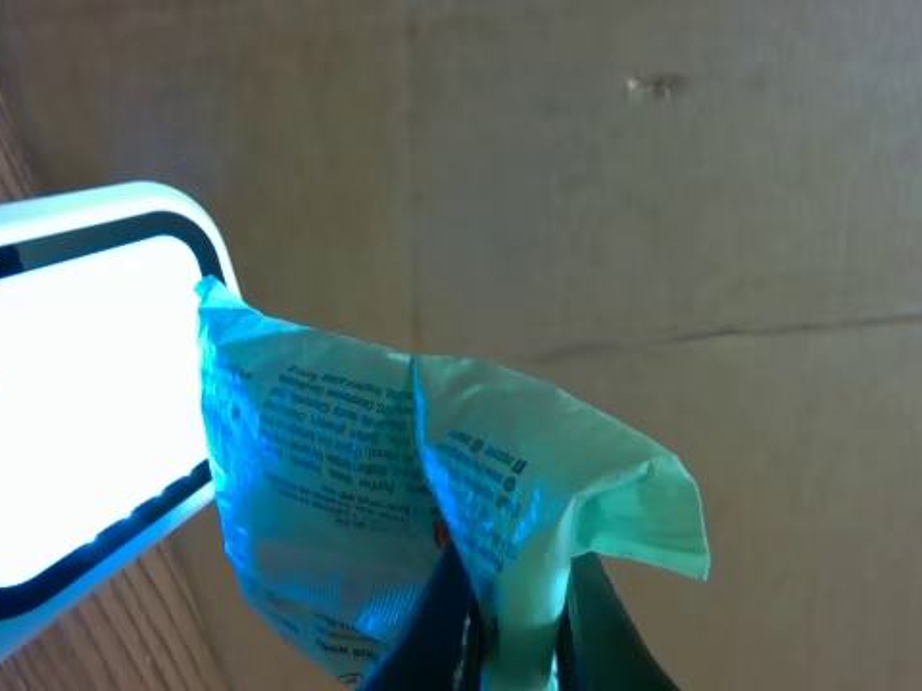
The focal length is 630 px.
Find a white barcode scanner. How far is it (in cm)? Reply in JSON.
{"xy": [60, 469], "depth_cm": 13.6}
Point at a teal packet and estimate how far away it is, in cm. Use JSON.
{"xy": [390, 453], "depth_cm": 9.7}
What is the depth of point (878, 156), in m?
0.22
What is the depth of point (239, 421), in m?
0.11
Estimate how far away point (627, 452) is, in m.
0.09
